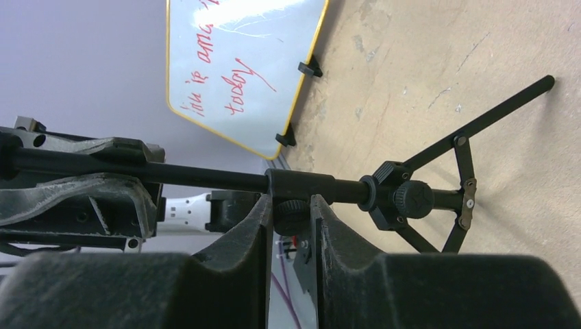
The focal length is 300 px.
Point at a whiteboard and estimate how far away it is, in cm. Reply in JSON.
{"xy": [240, 41], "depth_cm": 50.9}
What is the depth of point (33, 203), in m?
0.152
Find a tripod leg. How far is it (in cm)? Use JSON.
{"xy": [543, 85], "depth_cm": 17.4}
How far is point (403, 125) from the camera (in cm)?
30.0
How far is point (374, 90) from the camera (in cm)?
34.9
